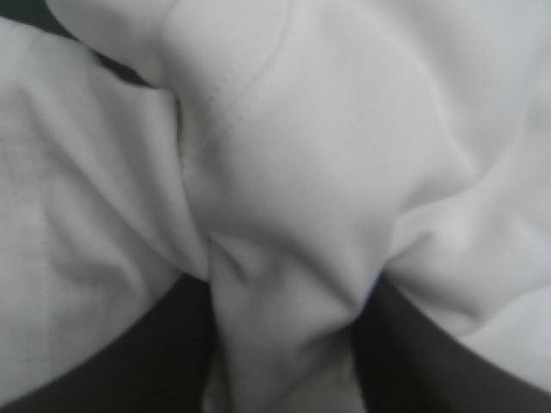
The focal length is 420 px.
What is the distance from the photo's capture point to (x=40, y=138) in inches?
4.31

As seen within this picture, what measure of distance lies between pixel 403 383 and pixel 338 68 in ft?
0.206

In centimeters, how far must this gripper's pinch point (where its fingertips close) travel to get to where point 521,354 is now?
7.2

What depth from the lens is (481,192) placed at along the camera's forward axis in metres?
0.118

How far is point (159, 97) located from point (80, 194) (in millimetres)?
38

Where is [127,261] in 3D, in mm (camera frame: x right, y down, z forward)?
(-38, 19, 110)

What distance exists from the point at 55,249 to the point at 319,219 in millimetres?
74

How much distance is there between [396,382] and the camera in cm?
8.4

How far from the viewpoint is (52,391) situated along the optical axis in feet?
0.214

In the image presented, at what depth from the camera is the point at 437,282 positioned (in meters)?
0.108

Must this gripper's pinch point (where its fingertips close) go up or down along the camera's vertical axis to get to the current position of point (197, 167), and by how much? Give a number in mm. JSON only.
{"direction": "up", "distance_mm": 36}

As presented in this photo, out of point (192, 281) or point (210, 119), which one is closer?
point (210, 119)

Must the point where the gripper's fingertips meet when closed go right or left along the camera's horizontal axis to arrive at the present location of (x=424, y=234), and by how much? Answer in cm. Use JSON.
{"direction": "right", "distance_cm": 3.6}

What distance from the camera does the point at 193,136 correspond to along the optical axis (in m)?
0.090

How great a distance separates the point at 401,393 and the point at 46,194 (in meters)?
0.101

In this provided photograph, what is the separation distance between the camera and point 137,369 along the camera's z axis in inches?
2.83

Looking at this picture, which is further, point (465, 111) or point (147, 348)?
point (465, 111)

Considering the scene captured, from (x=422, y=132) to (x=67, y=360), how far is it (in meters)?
0.108

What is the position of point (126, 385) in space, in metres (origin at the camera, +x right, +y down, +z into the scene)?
(-0.023, 0.031, 0.067)

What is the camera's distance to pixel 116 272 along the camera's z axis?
11.1 centimetres

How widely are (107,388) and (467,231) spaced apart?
0.091 meters

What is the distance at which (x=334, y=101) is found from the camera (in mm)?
87

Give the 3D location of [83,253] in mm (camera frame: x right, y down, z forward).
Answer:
(-49, 17, 111)

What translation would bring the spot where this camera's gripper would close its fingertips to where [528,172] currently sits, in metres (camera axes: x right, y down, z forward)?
(0.072, -0.036, 0.001)
